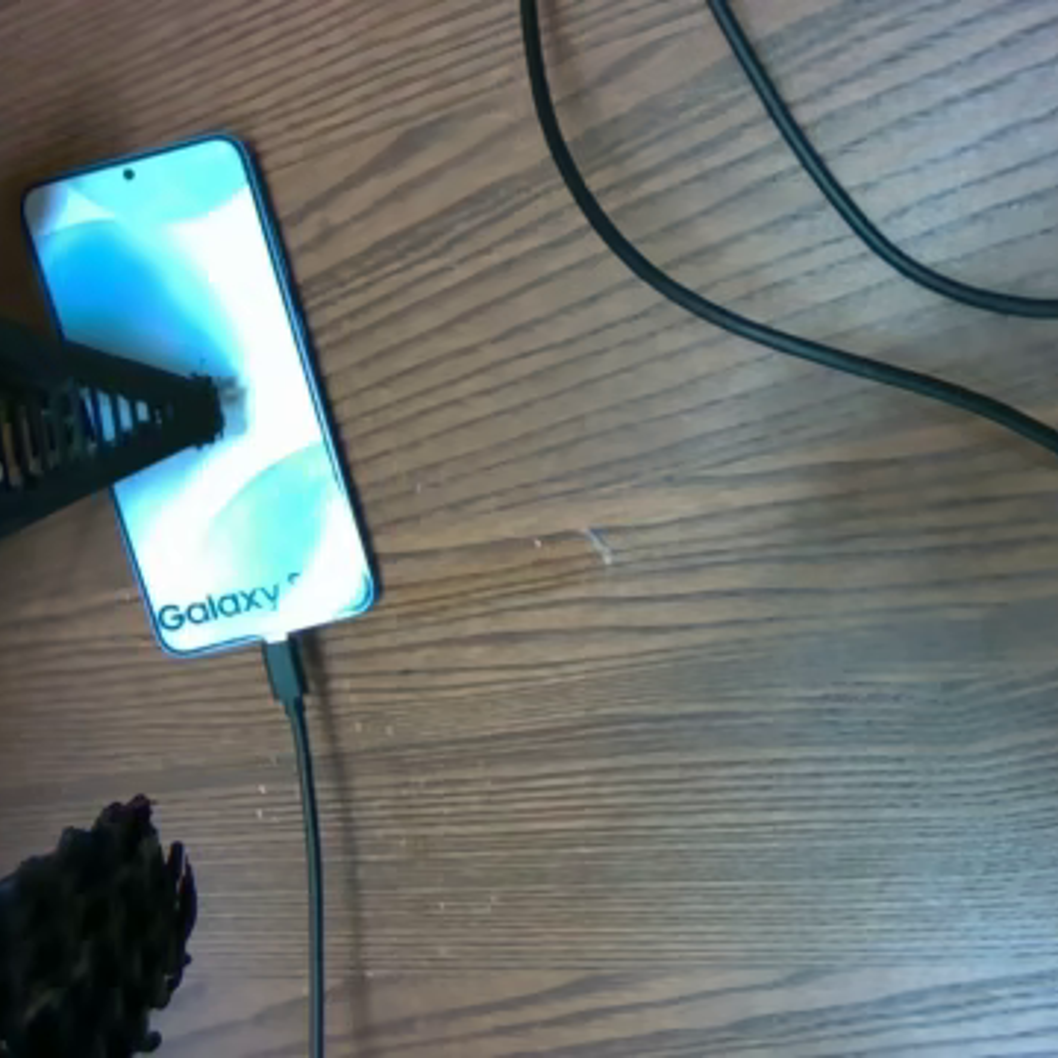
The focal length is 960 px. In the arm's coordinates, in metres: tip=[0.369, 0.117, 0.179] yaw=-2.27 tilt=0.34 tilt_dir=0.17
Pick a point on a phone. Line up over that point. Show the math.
Phone: at (166, 283)
Spot straight below the gripper: (847, 518)
Gap right in the image: about -0.223 m
Gap up in the image: about 0.067 m
Image right, in the arm's axes = (cos(yaw), sin(yaw)) = (cos(-2.27), sin(-2.27)) = (-0.644, -0.765)
Image up, in the arm's axes = (-sin(yaw), cos(yaw)) = (0.765, -0.644)
Move = gap right * image right + gap up * image up = -0.223 * (-0.644, -0.765) + 0.067 * (0.765, -0.644) = (0.195, 0.127) m
Goal = tip + move = (0.369, 0.117) + (0.195, 0.127) = (0.564, 0.244) m
Distance to move = sqrt(0.195^2 + 0.127^2) = 0.233 m
Lined up before moving (within 0.02 m)? 0.233 >= 0.02, so no
